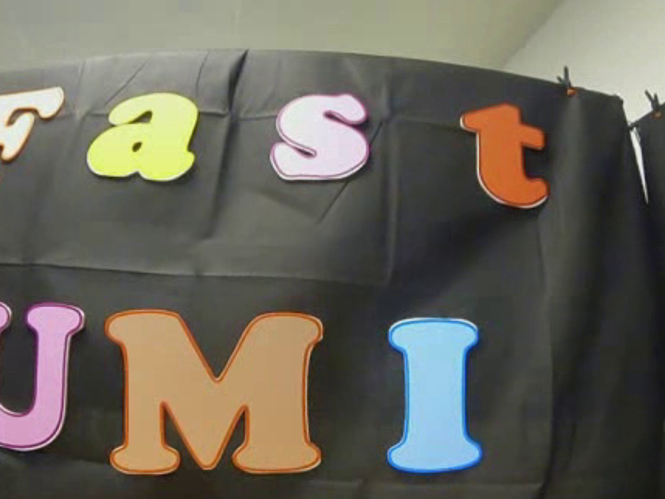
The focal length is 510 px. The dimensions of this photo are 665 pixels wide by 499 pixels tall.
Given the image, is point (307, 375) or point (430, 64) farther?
point (430, 64)

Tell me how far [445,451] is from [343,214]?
48.7cm

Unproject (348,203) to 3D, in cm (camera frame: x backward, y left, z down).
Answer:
(-92.1, -2.8, -9.6)

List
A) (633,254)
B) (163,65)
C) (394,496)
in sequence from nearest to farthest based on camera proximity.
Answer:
(394,496), (633,254), (163,65)

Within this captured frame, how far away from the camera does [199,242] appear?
0.883 m

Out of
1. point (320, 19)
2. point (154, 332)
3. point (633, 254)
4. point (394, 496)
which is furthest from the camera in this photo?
point (320, 19)

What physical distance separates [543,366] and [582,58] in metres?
1.596

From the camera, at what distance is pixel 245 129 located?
1.047 m

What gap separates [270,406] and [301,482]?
14.3cm

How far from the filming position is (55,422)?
72.1cm

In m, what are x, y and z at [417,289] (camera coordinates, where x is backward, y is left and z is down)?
(-0.848, -0.143, 0.071)

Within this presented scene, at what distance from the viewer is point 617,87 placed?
146.3cm

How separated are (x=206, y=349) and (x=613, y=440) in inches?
28.22

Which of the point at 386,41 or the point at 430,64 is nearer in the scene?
the point at 430,64

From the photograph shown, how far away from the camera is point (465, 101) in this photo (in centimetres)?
111.4

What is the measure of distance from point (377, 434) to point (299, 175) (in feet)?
1.784

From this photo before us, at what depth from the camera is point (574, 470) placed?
70.6cm

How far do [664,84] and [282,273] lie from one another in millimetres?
1289

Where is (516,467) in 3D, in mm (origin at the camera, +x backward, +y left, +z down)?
(-708, -300, 380)

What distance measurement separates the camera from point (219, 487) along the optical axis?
69.2 cm

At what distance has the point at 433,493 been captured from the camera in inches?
27.31

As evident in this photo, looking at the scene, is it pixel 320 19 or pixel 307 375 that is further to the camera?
pixel 320 19

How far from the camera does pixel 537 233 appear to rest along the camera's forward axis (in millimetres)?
926
